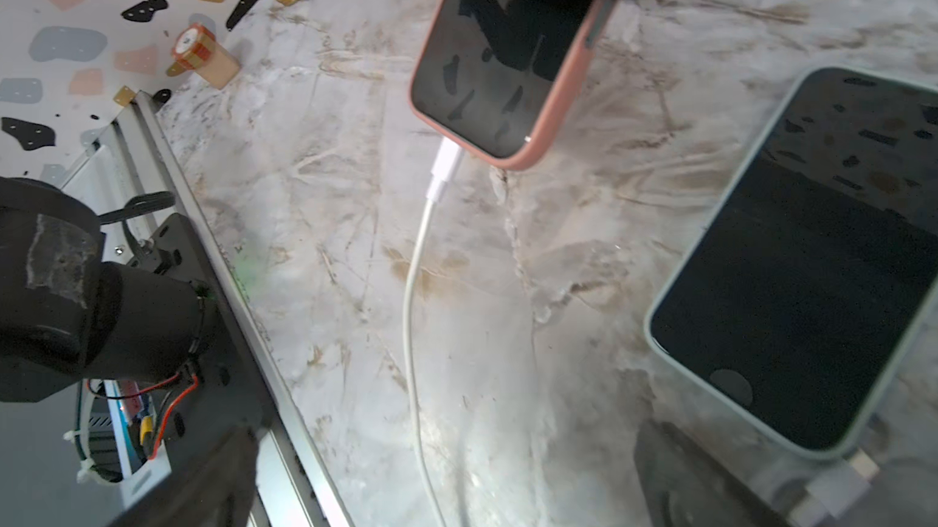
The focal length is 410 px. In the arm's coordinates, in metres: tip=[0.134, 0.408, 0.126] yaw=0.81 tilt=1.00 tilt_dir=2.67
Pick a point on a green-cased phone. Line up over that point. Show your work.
Green-cased phone: at (836, 258)
Going straight down, the gripper lands at: (549, 440)
Error right in the picture ≈ 0.120 m
Error up in the picture ≈ 0.061 m
Picture right, in the arm's axes = (cos(yaw), sin(yaw)) = (cos(0.81), sin(0.81)) = (0.689, 0.724)
Picture up, in the arm's axes = (-sin(yaw), cos(yaw)) = (-0.724, 0.689)
Move = error right · picture right + error up · picture up = 0.120 · (0.689, 0.724) + 0.061 · (-0.724, 0.689) = (0.039, 0.129) m
Target = tip + move = (0.134, 0.408) + (0.039, 0.129) = (0.173, 0.537) m
Distance to move = √(0.039² + 0.129²) = 0.135 m
Lined up to begin with (within 0.02 m)? 0.135 ≥ 0.02, so no
